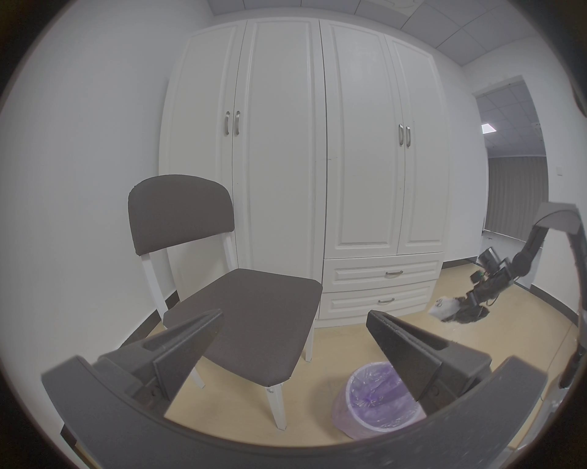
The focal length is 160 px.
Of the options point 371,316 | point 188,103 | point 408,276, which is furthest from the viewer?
point 408,276

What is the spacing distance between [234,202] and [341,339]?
88.1 centimetres

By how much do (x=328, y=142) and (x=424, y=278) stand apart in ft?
3.097

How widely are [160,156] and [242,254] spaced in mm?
635

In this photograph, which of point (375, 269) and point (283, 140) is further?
point (375, 269)

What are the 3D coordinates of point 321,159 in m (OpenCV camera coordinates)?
(0.120, -0.318, 0.620)

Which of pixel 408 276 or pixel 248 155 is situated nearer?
pixel 248 155

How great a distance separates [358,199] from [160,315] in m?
0.838

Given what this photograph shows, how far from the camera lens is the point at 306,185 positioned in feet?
2.111

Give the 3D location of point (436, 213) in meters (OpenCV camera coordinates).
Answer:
(0.802, -0.124, 0.690)

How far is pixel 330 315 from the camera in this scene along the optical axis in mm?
808

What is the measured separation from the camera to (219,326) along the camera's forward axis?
0.088m

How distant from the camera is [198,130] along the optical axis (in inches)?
22.13

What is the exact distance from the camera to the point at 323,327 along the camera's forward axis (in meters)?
0.840

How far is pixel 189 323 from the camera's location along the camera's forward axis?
67 millimetres

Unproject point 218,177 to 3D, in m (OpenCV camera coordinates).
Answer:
(-0.319, -0.250, 0.619)

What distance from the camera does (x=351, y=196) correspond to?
2.171 feet

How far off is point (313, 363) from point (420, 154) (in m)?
1.153

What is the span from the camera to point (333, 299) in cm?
78.2

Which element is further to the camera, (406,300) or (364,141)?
(406,300)

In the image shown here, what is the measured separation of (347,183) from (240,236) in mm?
524

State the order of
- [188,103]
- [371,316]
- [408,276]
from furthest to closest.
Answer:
[408,276]
[188,103]
[371,316]

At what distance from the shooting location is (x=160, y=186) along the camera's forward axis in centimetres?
33.8
